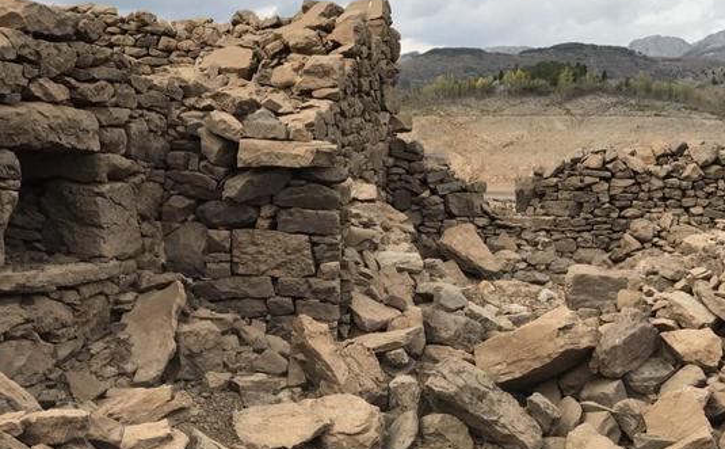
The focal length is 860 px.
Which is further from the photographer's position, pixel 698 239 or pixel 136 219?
pixel 698 239

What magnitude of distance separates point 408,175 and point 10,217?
695cm

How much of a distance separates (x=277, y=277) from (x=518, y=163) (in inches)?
853

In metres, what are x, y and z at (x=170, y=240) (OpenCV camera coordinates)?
(-1.76, 0.15, 7.82)

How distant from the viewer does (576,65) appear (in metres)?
39.0

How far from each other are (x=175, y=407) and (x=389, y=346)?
194cm

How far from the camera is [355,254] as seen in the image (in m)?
8.59

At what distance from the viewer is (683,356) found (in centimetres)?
715

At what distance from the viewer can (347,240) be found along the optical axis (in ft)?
28.4

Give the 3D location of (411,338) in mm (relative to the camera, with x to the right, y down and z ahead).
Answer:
(427, 1004, 7591)

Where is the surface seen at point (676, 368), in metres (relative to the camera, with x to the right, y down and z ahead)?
(2.60, 1.19, 7.23)

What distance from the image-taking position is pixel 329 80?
31.9ft

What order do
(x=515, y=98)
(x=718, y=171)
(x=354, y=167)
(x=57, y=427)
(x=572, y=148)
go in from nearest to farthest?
(x=57, y=427)
(x=354, y=167)
(x=718, y=171)
(x=572, y=148)
(x=515, y=98)

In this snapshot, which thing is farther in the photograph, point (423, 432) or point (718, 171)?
point (718, 171)

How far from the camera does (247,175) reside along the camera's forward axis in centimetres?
764

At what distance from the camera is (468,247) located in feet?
38.9

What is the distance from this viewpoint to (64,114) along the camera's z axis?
21.7ft

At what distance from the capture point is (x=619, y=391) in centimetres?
694

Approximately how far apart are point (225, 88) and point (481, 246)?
4660mm

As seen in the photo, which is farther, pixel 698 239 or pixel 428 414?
pixel 698 239

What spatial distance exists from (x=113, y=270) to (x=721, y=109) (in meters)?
31.7

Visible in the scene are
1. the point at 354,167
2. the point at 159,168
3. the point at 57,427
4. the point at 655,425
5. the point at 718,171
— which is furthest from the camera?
the point at 718,171

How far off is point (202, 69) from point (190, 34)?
193cm
